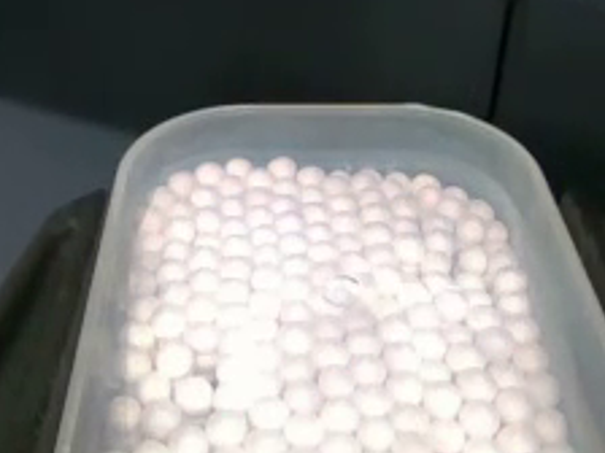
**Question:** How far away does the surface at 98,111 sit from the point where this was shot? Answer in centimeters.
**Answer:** About 38.3 centimeters from the camera.

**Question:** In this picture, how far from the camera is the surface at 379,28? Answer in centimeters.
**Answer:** Close to 44.3 centimeters.

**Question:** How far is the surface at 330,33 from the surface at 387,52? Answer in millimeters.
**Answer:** Looks like 29 millimeters.

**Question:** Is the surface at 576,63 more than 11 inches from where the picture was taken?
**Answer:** yes

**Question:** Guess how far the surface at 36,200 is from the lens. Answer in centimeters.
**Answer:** Roughly 35.1 centimeters.

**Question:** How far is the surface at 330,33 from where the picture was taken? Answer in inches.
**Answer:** Estimated at 17.1 inches.

